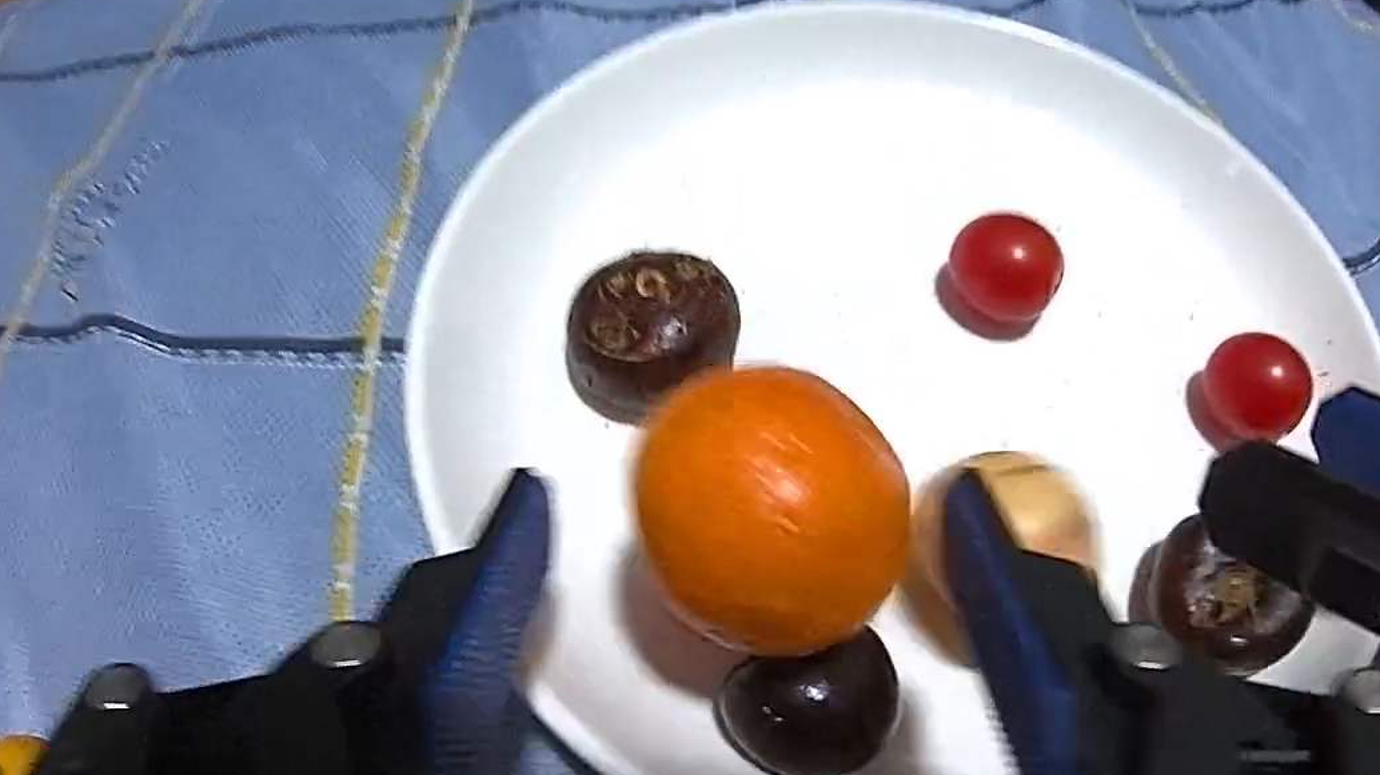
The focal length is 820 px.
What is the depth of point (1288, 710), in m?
0.065
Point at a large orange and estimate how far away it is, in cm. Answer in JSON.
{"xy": [773, 503], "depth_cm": 10.8}
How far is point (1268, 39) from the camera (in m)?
0.337
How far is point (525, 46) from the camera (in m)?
0.298
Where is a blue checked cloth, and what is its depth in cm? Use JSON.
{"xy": [114, 232], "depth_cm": 23.0}
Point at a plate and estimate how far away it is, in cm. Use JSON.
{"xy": [818, 148], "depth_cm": 25.1}
